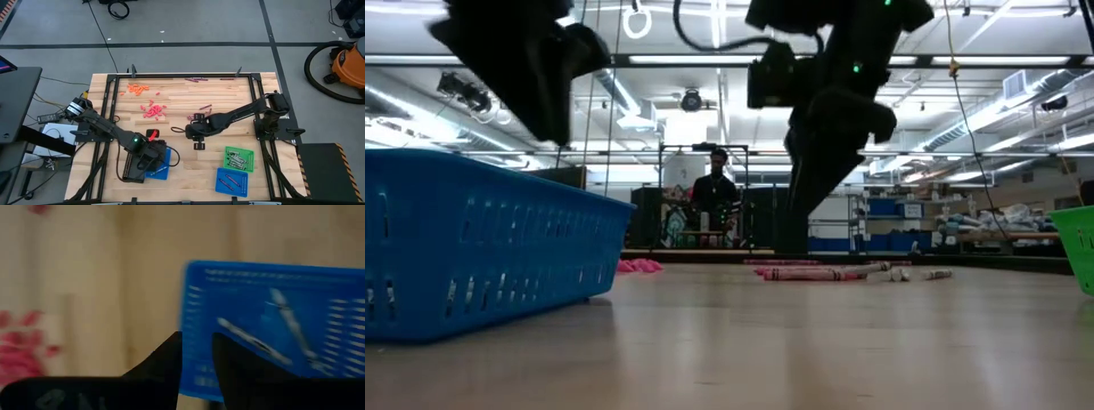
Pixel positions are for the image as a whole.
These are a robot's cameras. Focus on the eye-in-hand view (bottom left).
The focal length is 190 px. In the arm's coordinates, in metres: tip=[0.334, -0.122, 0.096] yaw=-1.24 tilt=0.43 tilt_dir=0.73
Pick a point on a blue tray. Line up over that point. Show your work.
Blue tray: pixel (319, 279)
Where the gripper would land: (208, 330)
Offset right in the image ≈ 0.094 m
Offset up in the image ≈ 0.045 m
Image right, in the arm's axes = (cos(yaw), sin(yaw)) = (cos(-1.24), sin(-1.24)) = (0.325, -0.946)
Image up, in the arm's axes = (-sin(yaw), cos(yaw)) = (0.946, 0.325)
Move = offset right × image right + offset up × image up = 0.094 × (0.325, -0.946) + 0.045 × (0.946, 0.325) = (0.073, -0.074) m
New position = tip + move = (0.334, -0.122) + (0.073, -0.074) = (0.407, -0.196) m
Distance to move = √(0.073² + (-0.074)²) = 0.104 m
Lined up before the move (within 0.02 m)? 0.104 ≥ 0.02, so no
